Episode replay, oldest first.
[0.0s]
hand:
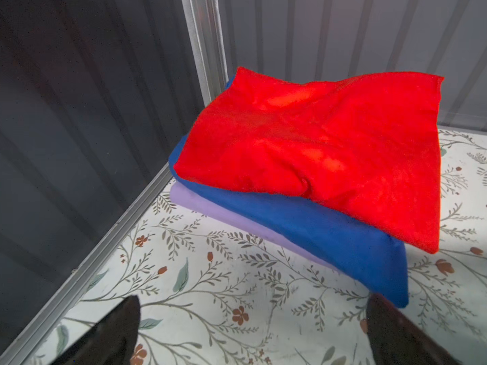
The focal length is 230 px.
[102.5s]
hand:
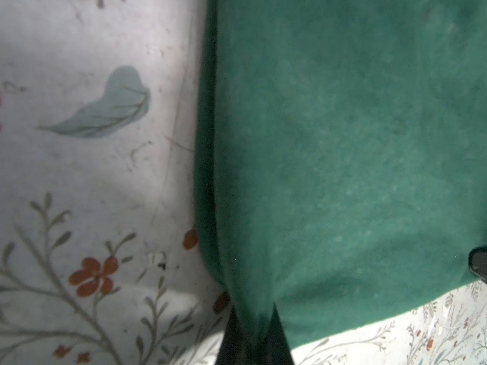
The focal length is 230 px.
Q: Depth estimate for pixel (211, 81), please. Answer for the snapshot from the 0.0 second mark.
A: Seen from the camera, pixel (211, 81) lies at a depth of 0.477m.
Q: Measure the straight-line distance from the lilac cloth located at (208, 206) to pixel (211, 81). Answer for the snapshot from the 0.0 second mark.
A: The real-world distance between the lilac cloth located at (208, 206) and pixel (211, 81) is approximately 0.309m.
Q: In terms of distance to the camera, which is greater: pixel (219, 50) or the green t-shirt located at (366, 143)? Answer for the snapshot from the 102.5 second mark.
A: Checking pixel (219, 50) against the green t-shirt located at (366, 143), the farther from the camera turns out to be the green t-shirt located at (366, 143).
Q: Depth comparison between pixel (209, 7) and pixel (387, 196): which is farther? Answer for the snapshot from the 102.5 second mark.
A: Depth comparison of pixel (209, 7) and pixel (387, 196): the farther is pixel (387, 196).
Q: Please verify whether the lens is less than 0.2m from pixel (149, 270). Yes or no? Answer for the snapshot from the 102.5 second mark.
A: Yes
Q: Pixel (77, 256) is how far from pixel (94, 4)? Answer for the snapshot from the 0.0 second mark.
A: The actual distance between pixel (94, 4) and pixel (77, 256) is close to 0.282m.
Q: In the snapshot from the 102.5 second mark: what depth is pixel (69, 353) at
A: The range from the camera to pixel (69, 353) is 0.072m.
